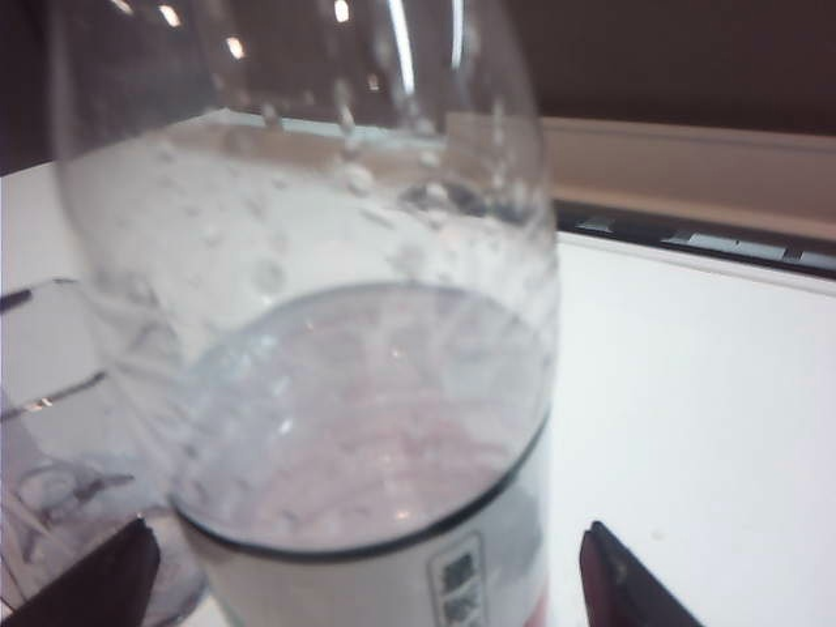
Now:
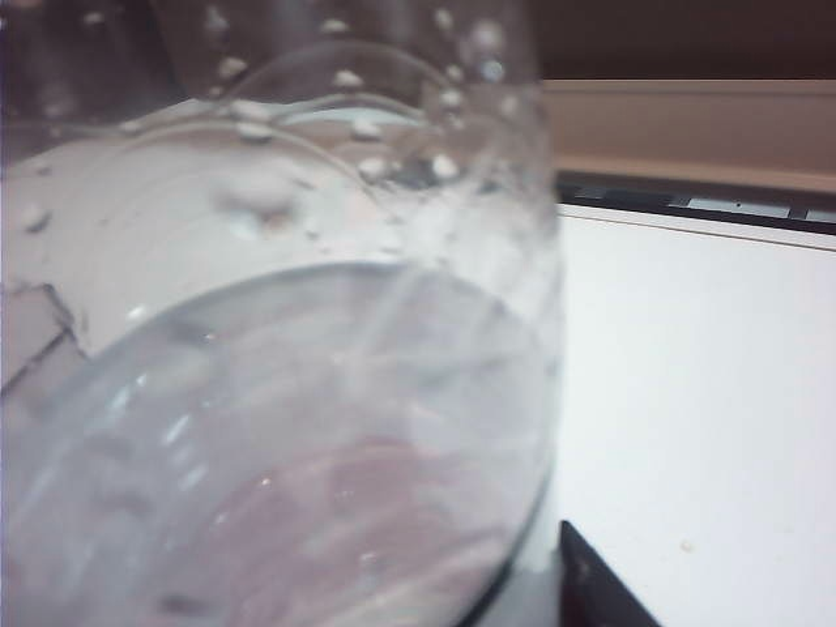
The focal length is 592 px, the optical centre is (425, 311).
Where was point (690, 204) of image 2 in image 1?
[690, 240]
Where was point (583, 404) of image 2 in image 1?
[580, 415]
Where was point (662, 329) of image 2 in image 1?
[656, 354]
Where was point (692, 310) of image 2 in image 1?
[685, 338]
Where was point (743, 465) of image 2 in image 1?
[718, 476]
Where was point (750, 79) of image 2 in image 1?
[752, 129]
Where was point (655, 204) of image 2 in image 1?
[658, 239]
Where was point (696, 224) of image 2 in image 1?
[695, 260]
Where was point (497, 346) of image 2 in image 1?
[505, 360]
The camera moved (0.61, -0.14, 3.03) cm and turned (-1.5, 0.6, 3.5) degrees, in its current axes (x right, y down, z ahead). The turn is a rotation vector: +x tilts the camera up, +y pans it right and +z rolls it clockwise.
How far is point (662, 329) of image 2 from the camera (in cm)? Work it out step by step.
In image 1: (656, 354)
Lens distortion: small
With the camera's turn undone = (656, 354) rotated by (1.5, -0.6, -3.5) degrees = (650, 324)
Disparity in x = 650 - 662 = -12 px
Pixels from centre = 650 - 425 = 225 px
Depth = (focal length * move right - pixels from centre * move ahead) / disparity = (592 * 0.61 - 225 * 3.03) / (-12) = (361.12 - 681.75) / (-12) = -320.63 / (-12) = 26.7 cm
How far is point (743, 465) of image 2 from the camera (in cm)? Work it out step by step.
In image 1: (718, 476)
Lens distortion: small
With the camera's turn undone = (718, 476) rotated by (1.5, -0.6, -3.5) degrees = (717, 441)
Disparity in x = 717 - 743 = -26 px
Pixels from centre = 717 - 425 = 292 px
Depth = (focal length * move right - pixels from centre * move ahead) / disparity = (592 * 0.61 - 292 * 3.03) / (-26) = (361.12 - 884.76) / (-26) = -523.64 / (-26) = 20.1 cm
